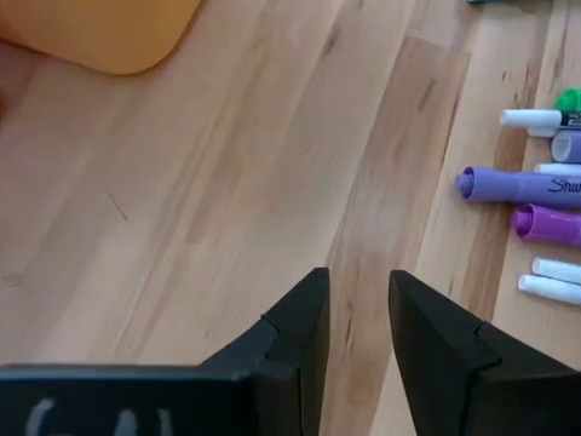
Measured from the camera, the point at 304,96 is 8.9 in away.
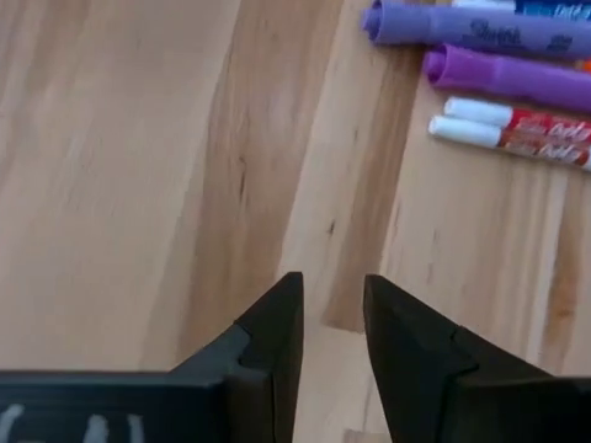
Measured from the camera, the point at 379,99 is 7.2 in away.
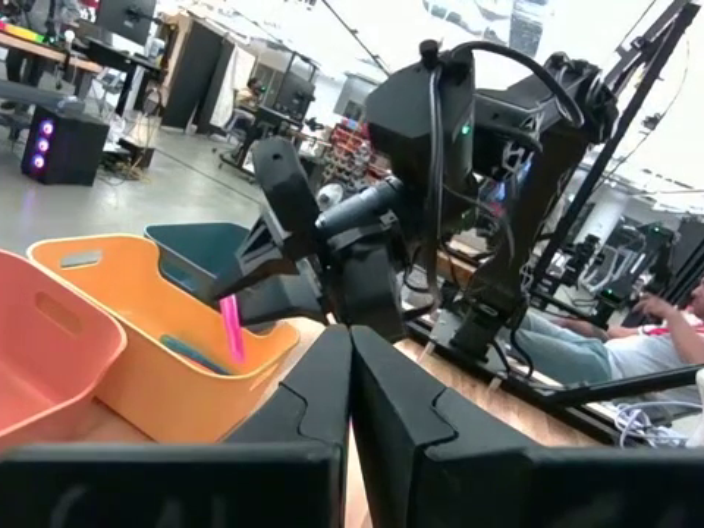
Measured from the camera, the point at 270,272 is 13.3 in away.
